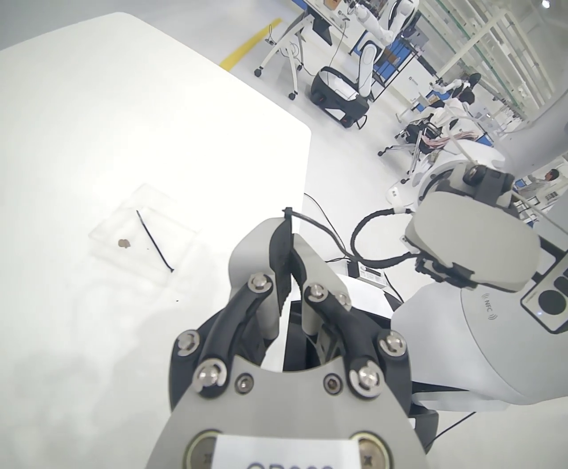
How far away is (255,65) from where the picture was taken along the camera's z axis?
7.505 feet

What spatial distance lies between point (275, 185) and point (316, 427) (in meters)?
0.444

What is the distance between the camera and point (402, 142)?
3320mm

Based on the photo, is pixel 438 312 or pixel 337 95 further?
pixel 337 95

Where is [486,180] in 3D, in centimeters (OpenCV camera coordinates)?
(11.6, -3.2, 11.9)

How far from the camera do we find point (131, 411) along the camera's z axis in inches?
7.58

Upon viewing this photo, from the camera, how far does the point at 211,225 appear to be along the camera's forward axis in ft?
1.109

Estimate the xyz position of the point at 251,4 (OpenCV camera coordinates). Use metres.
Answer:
(-0.619, -3.753, 3.212)

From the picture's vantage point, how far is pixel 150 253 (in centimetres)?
27.0

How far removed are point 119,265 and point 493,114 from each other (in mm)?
5964

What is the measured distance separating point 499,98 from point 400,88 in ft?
6.640

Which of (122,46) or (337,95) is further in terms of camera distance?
(337,95)

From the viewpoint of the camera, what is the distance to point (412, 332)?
395 millimetres

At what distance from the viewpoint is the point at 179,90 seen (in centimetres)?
44.6

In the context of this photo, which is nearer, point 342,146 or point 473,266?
point 473,266

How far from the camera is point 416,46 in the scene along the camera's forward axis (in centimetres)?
380.5

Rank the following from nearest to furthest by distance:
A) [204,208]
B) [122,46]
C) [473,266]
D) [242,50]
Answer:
[473,266] < [204,208] < [122,46] < [242,50]

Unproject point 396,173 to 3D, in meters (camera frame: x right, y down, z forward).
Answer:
(1.432, -0.812, 2.818)

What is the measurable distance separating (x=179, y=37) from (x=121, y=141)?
2.366 meters

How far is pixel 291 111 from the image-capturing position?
86.65 inches

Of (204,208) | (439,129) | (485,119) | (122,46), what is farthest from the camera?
(485,119)

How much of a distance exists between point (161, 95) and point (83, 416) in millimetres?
513
